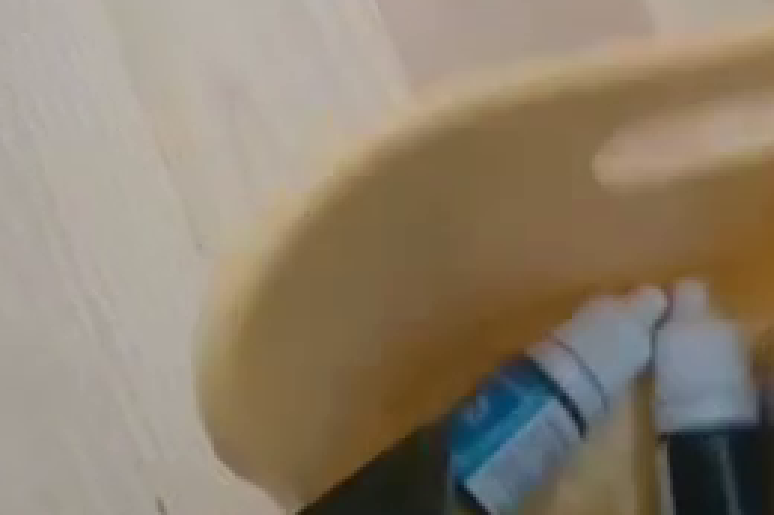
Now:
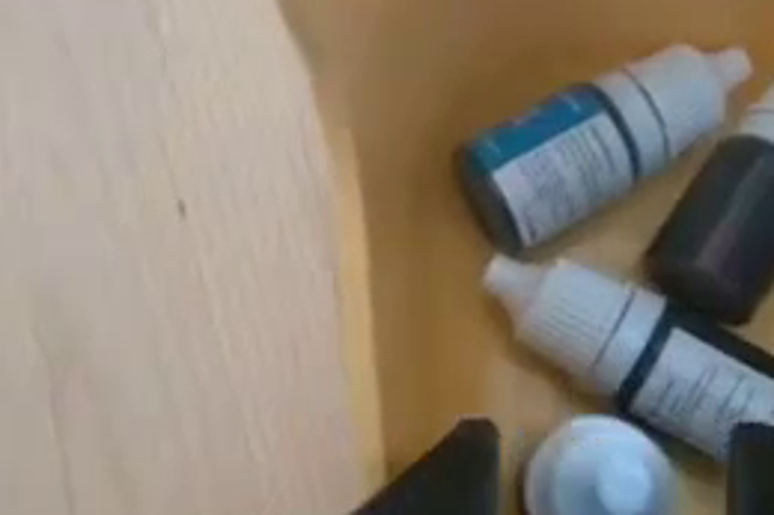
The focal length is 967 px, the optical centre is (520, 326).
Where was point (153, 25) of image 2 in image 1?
[112, 346]
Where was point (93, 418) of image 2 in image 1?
out of view
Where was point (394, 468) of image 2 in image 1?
on the gripper
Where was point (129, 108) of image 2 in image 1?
[103, 431]
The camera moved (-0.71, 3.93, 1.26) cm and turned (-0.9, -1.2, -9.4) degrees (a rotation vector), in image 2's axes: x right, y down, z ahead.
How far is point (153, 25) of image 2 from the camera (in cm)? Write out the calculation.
Same point in image 1: (112, 346)
Lens distortion: small
Without the rotation = (112, 346) rotated by (0.9, 1.2, 9.4) degrees = (139, 266)
Disparity in y = 266 - 25 = 241 px
Pixels from centre = 266 - 326 = -60 px
Depth = (focal length * move down - pixels from centre * move ahead) / disparity = (967 * 3.93 - (-60) * 1.26) / 241 = (3800.31 - (-75.6)) / 241 = 3875.91 / 241 = 16.1 cm
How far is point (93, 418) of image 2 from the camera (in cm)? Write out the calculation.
Same point in image 1: out of view, so can't triangulate
Depth by eye: about 14.7 cm
